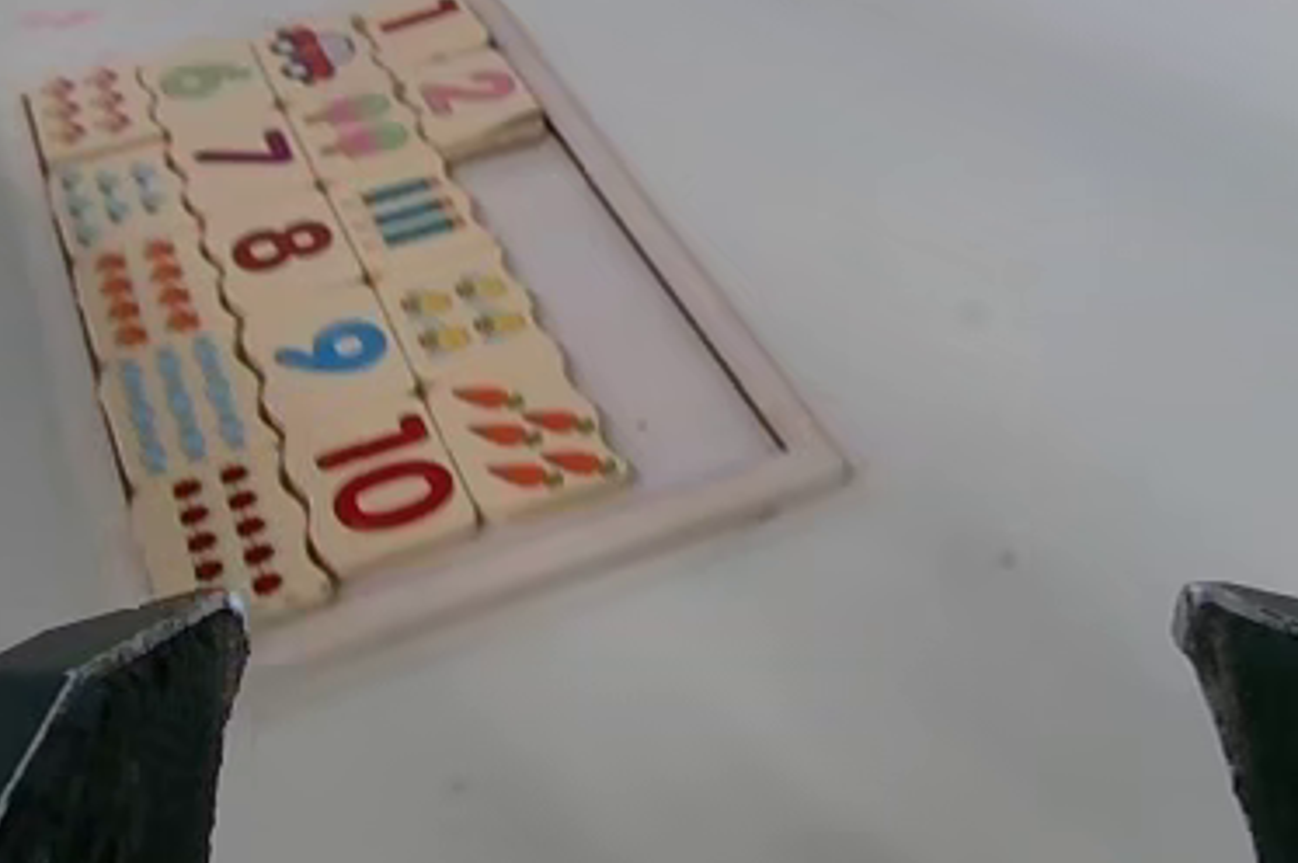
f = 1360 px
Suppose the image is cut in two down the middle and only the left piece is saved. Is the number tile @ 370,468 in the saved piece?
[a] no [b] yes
b
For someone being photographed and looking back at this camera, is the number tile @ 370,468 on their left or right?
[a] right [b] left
a
